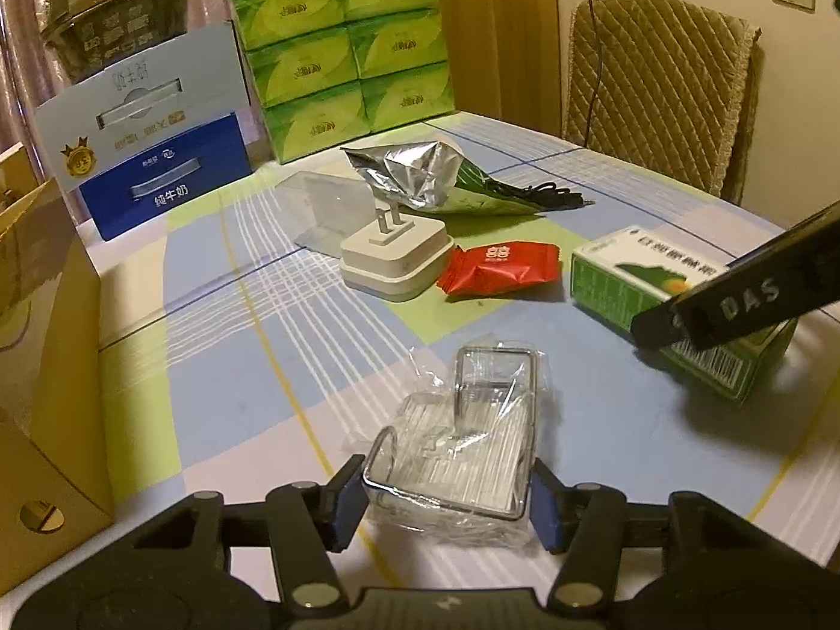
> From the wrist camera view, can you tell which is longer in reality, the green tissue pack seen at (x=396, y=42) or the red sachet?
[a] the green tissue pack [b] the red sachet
[a] the green tissue pack
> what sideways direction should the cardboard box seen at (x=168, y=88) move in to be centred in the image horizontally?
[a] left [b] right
[b] right
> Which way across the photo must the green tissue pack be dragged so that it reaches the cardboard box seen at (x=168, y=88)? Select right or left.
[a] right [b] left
[b] left
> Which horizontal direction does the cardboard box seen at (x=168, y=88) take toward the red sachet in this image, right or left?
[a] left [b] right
[b] right
